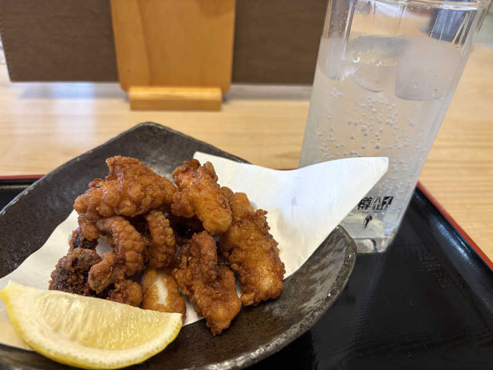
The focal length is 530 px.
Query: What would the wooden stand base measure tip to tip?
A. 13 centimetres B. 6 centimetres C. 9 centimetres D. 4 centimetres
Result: C
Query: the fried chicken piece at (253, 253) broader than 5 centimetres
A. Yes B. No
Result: B
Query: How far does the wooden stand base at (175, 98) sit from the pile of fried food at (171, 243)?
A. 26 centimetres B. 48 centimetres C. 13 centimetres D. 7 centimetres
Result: A
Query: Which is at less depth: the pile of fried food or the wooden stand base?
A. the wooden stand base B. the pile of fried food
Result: B
